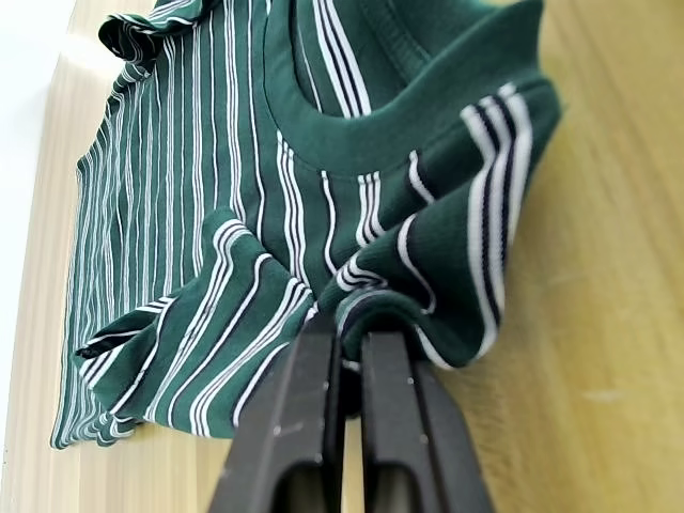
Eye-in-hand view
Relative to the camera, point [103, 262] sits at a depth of 31 cm.
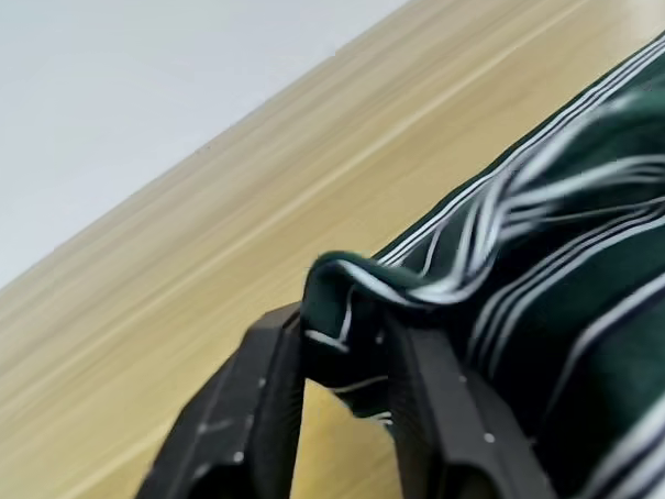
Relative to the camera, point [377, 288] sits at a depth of 7 cm.
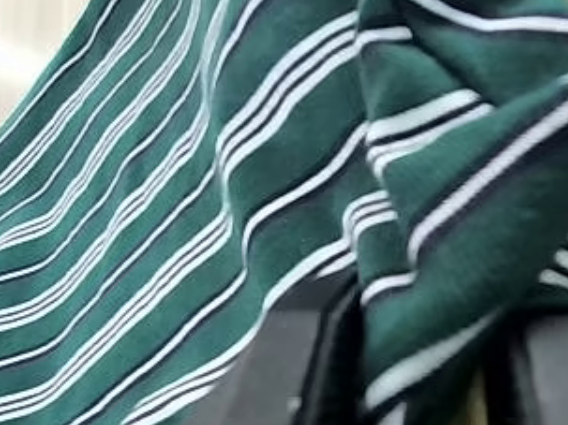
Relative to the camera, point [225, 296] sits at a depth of 15 cm.
